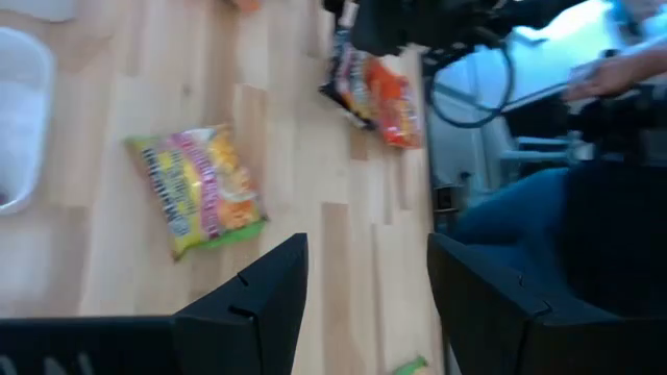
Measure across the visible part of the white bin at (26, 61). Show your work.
Physical size ≈ 14.1 cm
Edge pixels: (27, 35), (27, 203)
Size in pixels = 203 - 35 = 168 px
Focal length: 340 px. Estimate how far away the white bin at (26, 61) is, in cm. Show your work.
Distance = focal length × physical size / size in pixels = 340 × 14.1 / 168 = 28.5 cm
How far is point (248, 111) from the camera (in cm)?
45.0
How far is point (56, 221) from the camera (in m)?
0.309
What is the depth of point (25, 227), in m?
0.295
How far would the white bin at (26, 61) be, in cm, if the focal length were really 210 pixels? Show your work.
Distance = focal length × physical size / size in pixels = 210 × 14.1 / 168 = 17.6 cm
